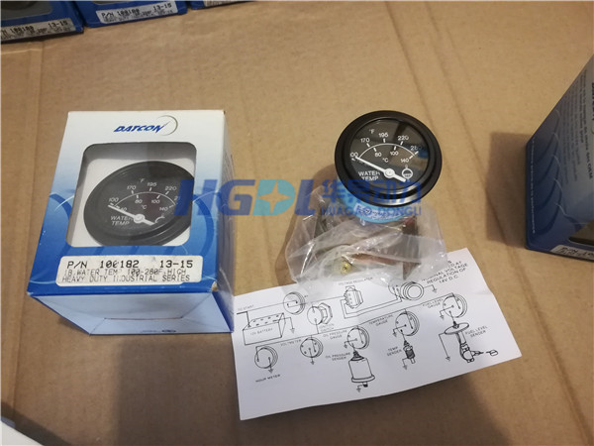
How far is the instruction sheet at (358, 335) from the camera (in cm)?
26.2
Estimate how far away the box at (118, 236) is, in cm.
25.2
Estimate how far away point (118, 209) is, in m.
0.214
